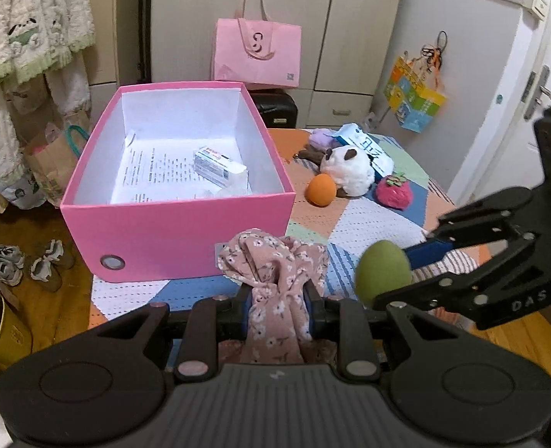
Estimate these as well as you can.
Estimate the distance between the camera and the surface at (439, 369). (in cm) 5.3cm
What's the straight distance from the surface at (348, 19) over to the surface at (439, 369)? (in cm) 131.8cm
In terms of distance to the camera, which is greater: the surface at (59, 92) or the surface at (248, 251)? the surface at (59, 92)
